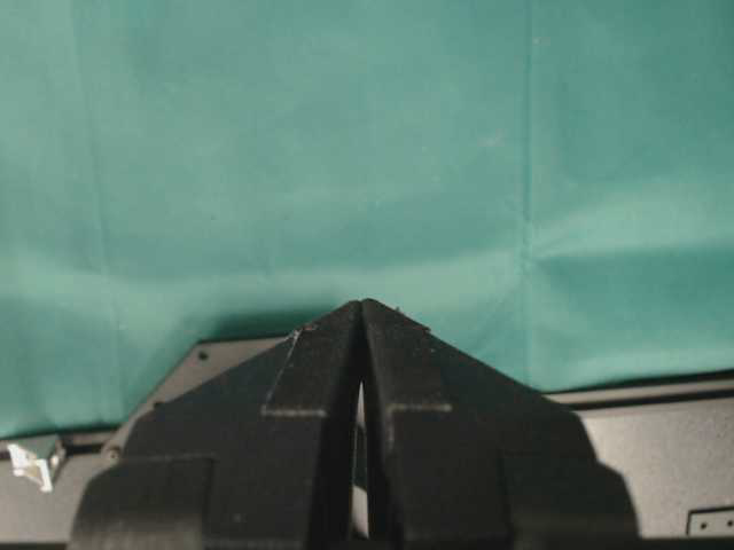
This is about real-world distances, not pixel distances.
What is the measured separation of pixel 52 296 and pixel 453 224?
0.21 metres

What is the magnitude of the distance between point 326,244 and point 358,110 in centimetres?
6.9

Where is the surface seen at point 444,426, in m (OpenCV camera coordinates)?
(0.010, 0.017, 0.091)

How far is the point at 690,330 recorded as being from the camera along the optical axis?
422 mm

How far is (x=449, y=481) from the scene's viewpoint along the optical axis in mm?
81

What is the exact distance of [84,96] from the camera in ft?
1.14

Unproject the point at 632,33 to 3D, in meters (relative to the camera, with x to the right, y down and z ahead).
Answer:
(0.131, -0.123, 0.362)

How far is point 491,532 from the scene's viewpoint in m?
0.07

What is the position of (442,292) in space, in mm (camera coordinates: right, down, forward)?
(43, 3, 398)

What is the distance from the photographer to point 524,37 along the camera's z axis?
35.7 centimetres

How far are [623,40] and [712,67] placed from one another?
0.163 feet

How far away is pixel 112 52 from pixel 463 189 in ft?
0.59

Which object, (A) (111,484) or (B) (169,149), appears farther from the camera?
(B) (169,149)

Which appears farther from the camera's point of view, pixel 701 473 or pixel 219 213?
pixel 701 473

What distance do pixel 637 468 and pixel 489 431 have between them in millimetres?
405

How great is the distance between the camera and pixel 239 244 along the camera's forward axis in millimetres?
379

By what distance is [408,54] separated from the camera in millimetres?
355

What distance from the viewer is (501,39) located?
0.36m

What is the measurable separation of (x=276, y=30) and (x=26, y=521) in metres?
0.30

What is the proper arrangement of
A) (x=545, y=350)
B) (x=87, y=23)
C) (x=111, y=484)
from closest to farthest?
1. (x=111, y=484)
2. (x=87, y=23)
3. (x=545, y=350)

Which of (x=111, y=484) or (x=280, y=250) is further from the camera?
(x=280, y=250)

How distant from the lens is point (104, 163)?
0.36 m

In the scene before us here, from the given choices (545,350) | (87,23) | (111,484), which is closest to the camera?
(111,484)
